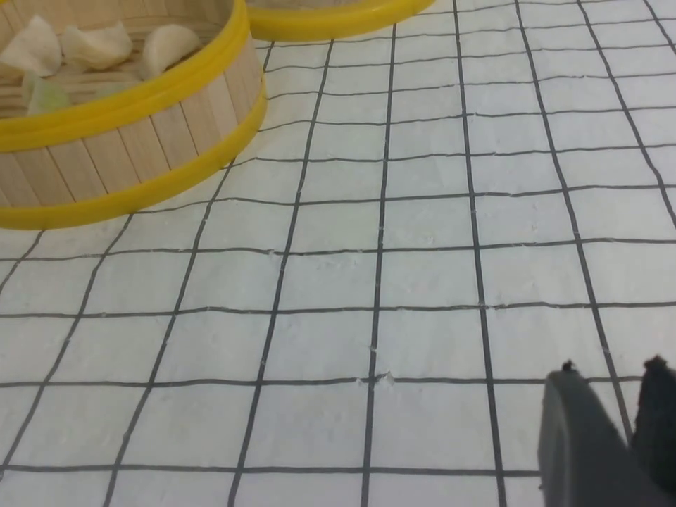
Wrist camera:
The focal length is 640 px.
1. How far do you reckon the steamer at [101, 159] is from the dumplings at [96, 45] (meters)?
around 0.132 m
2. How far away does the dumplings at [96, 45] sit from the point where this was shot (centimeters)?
around 44.0 cm
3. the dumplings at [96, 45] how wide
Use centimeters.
around 2.7 cm
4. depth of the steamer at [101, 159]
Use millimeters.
around 353 mm
